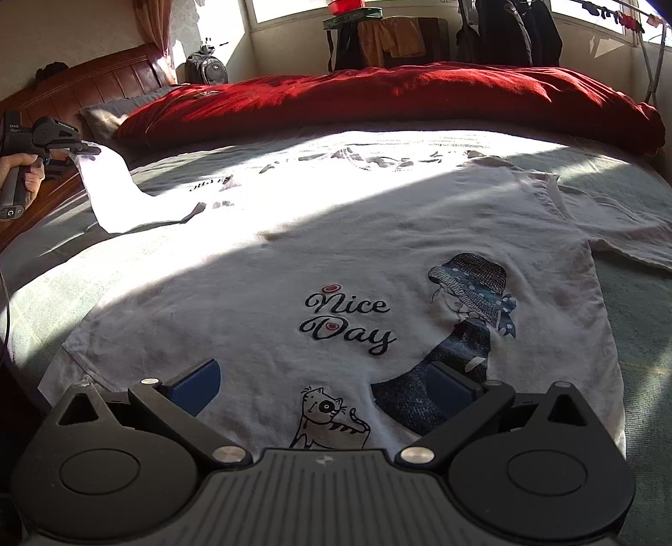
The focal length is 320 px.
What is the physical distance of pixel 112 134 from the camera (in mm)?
986

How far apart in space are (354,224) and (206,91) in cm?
110.4

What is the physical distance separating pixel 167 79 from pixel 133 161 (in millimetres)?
752

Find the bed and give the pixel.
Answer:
[635, 337]

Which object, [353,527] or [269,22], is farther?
[269,22]

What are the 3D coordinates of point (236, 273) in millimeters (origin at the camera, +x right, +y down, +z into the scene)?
(-93, 0, 289)

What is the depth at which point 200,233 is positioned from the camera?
0.36 meters

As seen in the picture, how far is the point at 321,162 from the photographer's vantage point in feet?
1.59

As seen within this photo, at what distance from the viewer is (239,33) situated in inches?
78.03

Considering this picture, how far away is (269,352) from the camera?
0.689 ft

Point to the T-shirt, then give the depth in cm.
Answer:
(335, 260), 27.8 cm

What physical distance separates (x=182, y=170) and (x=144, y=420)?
71.9 centimetres

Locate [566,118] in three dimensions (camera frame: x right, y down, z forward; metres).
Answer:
(0.533, -0.364, 0.527)

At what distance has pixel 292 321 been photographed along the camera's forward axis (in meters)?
0.23

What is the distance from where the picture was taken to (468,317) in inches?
8.04

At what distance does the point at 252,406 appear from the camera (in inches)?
7.08

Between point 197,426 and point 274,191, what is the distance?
38.7 cm

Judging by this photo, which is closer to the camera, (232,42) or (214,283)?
(214,283)

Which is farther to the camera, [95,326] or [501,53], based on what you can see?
[501,53]
